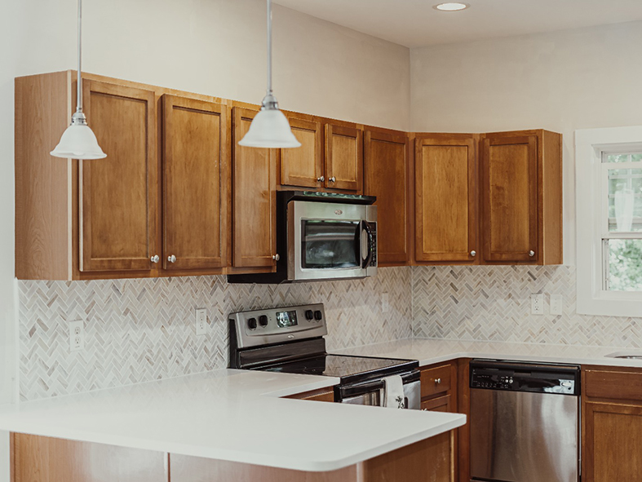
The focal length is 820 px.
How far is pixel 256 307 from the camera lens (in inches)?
165

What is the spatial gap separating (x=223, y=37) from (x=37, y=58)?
110 centimetres

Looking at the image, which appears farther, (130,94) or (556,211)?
(556,211)

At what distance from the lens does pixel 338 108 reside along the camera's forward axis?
15.7ft

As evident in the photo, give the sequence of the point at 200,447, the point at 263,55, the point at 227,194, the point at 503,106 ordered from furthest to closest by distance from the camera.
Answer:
1. the point at 503,106
2. the point at 263,55
3. the point at 227,194
4. the point at 200,447

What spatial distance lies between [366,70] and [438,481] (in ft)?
9.87

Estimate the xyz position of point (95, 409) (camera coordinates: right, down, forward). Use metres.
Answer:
(-0.81, 0.60, 2.92)

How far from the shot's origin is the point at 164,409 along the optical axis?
2910 millimetres

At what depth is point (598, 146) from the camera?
16.0 ft

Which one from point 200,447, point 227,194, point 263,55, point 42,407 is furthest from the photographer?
point 263,55

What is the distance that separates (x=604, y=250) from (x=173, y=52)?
9.25 ft

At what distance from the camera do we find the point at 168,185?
3234 mm

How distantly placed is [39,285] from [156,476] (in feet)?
3.17

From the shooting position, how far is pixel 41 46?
3.13m

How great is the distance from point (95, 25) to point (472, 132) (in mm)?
2728

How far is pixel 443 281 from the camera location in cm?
542

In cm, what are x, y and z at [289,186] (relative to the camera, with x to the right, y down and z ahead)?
(-15, -26, 392)

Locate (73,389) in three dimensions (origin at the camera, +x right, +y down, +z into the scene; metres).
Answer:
(-0.98, 0.59, 3.25)

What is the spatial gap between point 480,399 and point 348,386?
1169 mm

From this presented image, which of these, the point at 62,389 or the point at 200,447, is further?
the point at 62,389

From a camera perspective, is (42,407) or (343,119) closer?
(42,407)

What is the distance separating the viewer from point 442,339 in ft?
17.5

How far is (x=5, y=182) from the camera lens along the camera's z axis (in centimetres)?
301
